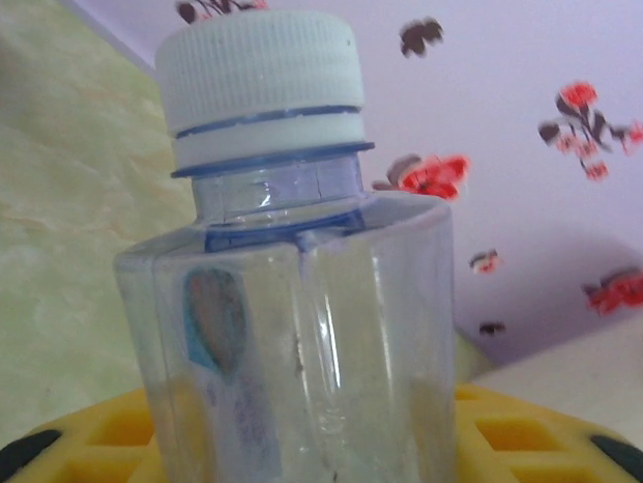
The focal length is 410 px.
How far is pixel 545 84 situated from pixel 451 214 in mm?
181

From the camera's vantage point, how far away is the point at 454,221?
0.536 metres

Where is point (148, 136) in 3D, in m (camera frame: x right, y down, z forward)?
(-0.169, -0.103, 0.394)

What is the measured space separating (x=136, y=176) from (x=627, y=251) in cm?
58.5

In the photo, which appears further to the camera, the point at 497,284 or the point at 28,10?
the point at 497,284

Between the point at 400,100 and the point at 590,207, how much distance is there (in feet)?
0.879

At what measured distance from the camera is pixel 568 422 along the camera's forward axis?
0.064 m

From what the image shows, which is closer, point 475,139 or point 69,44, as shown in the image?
point 69,44

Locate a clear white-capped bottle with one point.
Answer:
(297,304)

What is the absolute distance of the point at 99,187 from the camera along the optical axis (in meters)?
0.333

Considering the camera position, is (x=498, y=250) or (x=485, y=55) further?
(x=498, y=250)

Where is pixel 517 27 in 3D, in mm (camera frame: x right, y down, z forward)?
(185, -202, 382)

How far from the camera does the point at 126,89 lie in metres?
0.403

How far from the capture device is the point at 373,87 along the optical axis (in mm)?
442

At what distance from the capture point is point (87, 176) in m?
0.330

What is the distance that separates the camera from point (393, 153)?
488 millimetres

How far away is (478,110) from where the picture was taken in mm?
437

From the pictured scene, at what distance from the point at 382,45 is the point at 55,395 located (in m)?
0.406
